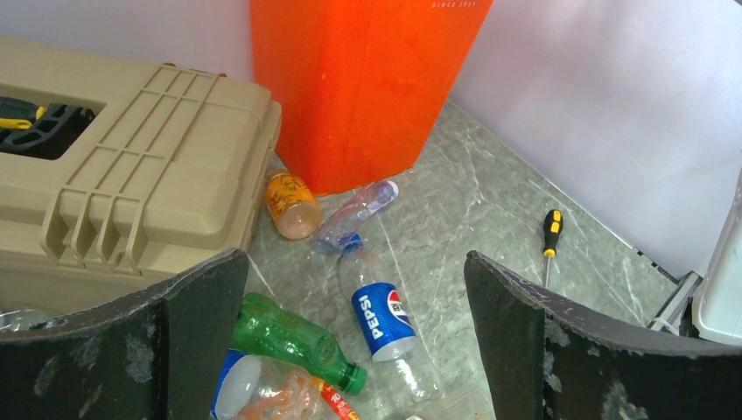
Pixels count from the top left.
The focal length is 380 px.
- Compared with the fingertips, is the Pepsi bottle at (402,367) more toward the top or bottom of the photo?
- bottom
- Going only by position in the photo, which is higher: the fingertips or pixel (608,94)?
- pixel (608,94)
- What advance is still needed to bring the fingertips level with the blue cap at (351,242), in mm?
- approx. 215 millimeters
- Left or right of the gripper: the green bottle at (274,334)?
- left
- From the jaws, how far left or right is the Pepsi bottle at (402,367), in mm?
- right: 45 millimeters
